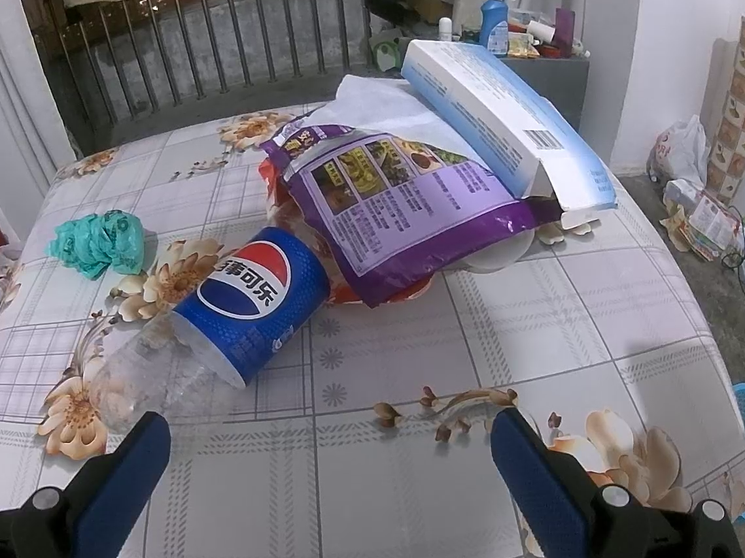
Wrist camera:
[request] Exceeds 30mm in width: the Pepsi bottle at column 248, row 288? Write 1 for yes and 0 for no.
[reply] 1
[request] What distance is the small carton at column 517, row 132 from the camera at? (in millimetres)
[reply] 181mm.
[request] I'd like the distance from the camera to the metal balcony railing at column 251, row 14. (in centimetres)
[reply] 182.8cm.
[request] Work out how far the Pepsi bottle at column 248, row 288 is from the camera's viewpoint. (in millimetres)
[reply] 205mm.
